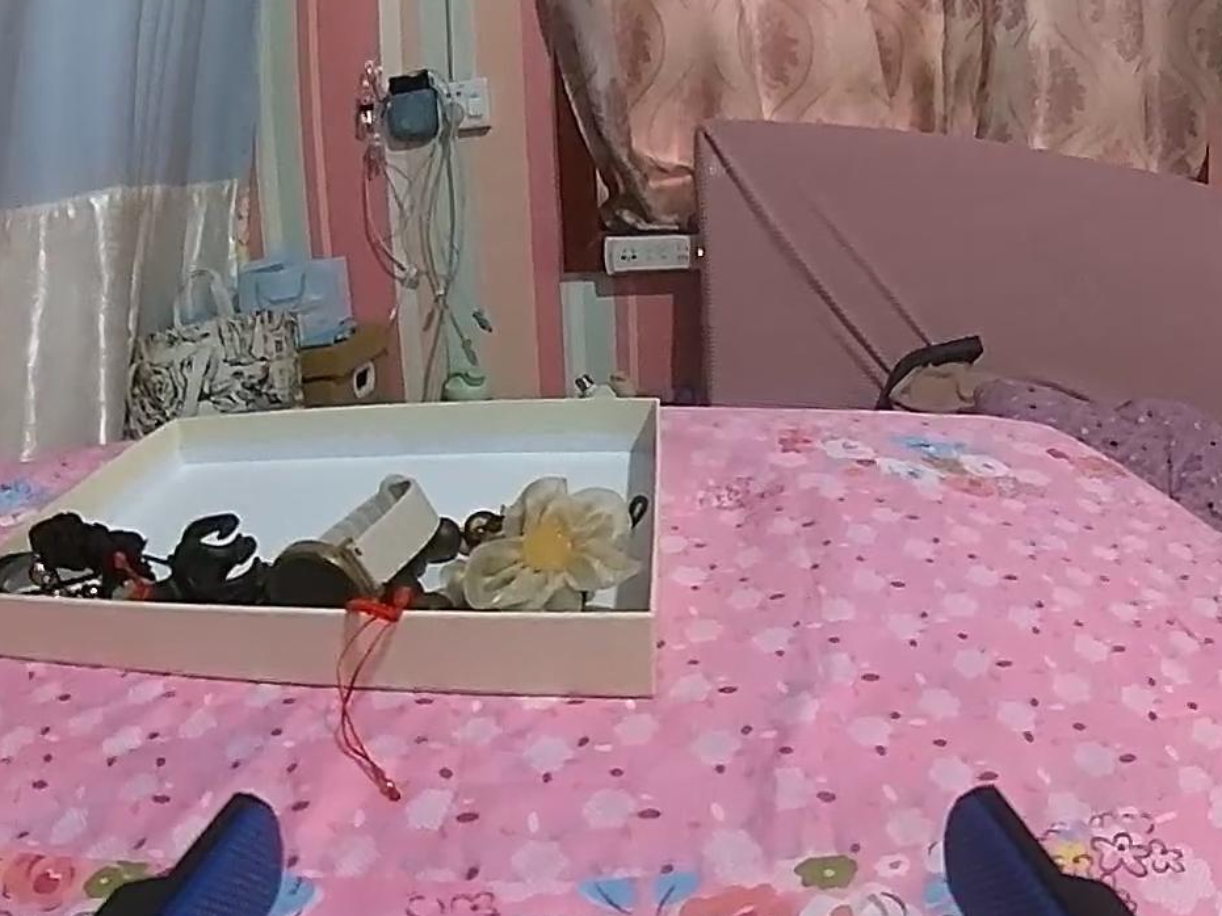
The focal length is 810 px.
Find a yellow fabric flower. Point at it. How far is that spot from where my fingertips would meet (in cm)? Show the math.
Where the fingertips would meet: at (614, 781), depth ≈ 12.9 cm
Yellow fabric flower: at (553, 536), depth ≈ 30.4 cm
Ahead = object depth - fingertip depth = 30.4 - 12.9 = 17.5 cm
Right of the fingertips ≈ -2.2 cm
Down from the fingertips ≈ -4.5 cm
Total distance = √(ahead² + right² + down²) = √(17.5² + (-2.2)² + (-4.5)²) = 18.2 cm
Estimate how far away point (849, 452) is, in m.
0.452
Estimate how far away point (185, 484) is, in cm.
46.6
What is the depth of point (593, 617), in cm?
26.0
